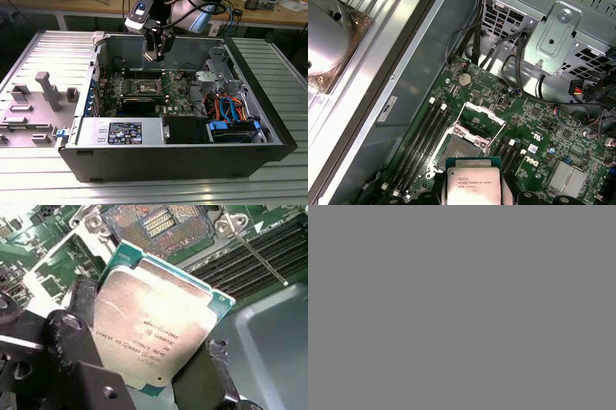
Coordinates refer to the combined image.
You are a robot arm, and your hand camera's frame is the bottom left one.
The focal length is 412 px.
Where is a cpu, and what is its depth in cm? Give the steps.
Pixel: (159, 338)
Endpoints: (96, 295), (196, 350)
Size in the image = √((196 - 96)² + (350 - 295)²) = 114 px
Actual size ≈ 4.2 cm
Distance from the camera = focal length × actual size / size in the image = 412 × 4.2 / 114 = 15.2 cm
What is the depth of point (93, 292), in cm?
13.8
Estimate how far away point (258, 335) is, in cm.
28.8
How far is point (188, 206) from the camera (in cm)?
26.4
